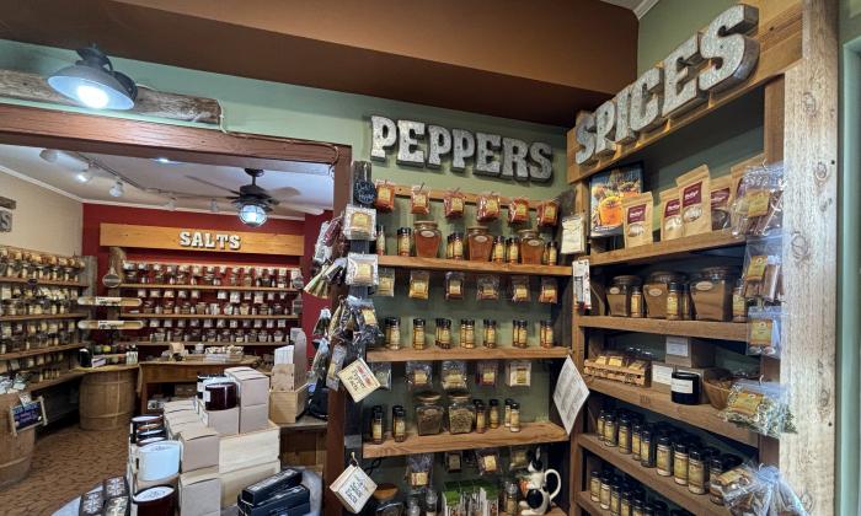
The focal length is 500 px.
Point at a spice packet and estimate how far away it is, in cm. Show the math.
Pixel: (759, 202)
Edge pixels: (748, 235), (770, 165)
Apparent size = sqrt((770 - 748)**2 + (235 - 165)**2) = 73 px
Real size ~ 20.8 cm
Distance from the camera = focal length * real size / apparent size = 500 * 20.8 / 73 = 142.5 cm
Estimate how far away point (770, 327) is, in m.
1.363
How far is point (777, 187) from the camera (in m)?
1.379
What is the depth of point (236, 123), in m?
2.079
